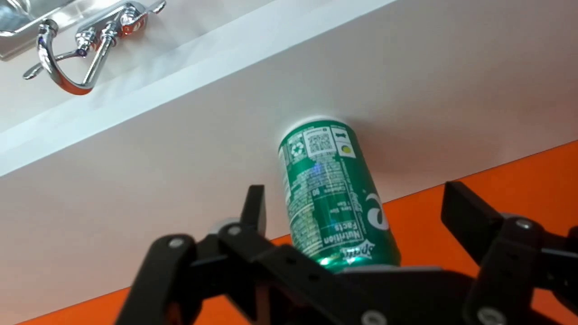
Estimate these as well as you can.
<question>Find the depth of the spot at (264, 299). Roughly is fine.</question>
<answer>Maybe 98 millimetres.</answer>
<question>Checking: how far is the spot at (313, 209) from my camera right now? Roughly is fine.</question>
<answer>Close to 175 millimetres.</answer>
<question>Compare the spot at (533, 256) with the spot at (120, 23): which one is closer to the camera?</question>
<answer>The nearer one is the spot at (533, 256).</answer>
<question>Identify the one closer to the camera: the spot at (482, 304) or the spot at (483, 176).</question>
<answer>The spot at (482, 304), by the look of it.</answer>
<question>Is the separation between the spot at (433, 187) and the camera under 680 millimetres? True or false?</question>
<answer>True.</answer>
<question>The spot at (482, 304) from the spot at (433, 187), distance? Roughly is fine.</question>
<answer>Close to 259 millimetres.</answer>
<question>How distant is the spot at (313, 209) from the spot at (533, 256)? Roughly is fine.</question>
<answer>100 millimetres or so.</answer>
